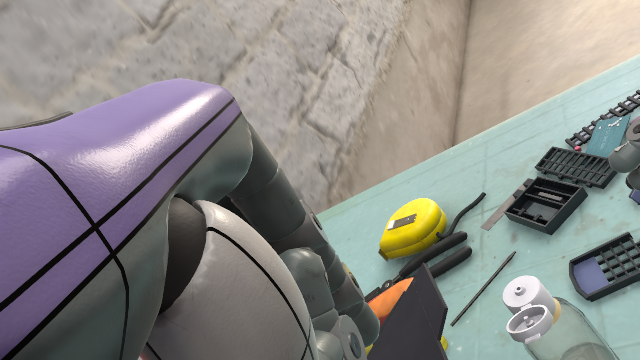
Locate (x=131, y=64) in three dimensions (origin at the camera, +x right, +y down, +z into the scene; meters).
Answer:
(-0.407, -0.250, 1.160)

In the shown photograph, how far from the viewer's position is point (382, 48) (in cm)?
222.3

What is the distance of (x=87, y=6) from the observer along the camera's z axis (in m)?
1.132

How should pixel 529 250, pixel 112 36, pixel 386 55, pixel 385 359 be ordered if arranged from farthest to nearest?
pixel 386 55, pixel 112 36, pixel 529 250, pixel 385 359

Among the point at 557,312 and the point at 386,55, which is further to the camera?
the point at 386,55

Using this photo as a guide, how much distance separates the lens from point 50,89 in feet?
3.236

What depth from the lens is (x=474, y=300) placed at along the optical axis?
0.493 metres

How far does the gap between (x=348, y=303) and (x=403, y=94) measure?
2.072 meters

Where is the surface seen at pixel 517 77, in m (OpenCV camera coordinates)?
(0.882, -0.458, 2.397)

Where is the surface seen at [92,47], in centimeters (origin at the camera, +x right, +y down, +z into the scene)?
(-46.7, -27.2, 110.1)

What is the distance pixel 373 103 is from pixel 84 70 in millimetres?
1103

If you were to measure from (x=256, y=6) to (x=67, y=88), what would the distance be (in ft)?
2.487

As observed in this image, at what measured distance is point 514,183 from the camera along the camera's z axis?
58.4cm

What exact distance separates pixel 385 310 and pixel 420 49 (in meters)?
2.188

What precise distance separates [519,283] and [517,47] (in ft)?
8.450

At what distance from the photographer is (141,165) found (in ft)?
0.277

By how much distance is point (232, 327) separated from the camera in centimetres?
8.9

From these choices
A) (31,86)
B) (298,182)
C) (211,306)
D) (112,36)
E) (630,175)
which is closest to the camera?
(211,306)

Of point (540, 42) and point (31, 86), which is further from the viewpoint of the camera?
point (540, 42)

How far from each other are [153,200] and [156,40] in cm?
127.1

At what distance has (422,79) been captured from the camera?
2.406 metres

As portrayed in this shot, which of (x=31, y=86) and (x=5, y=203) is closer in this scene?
(x=5, y=203)

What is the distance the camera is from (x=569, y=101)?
0.628 meters
